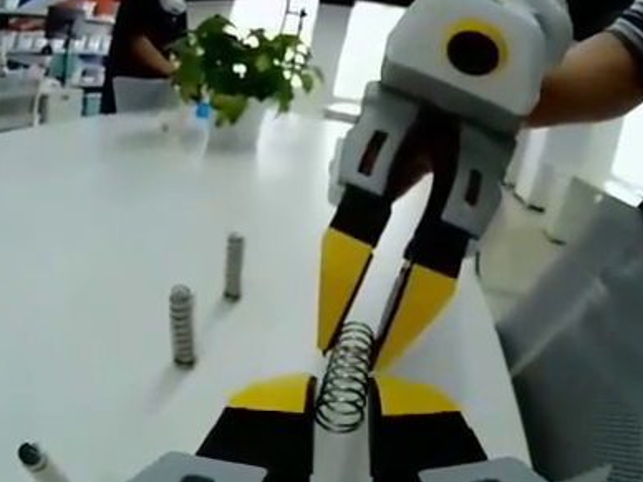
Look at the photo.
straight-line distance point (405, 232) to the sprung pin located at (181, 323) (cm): 36.0
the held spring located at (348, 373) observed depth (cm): 12.3
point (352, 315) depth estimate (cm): 29.0
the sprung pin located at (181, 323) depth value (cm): 18.9
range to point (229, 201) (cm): 48.9
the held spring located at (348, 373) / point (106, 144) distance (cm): 80.0
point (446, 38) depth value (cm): 12.2
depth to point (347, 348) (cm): 13.5
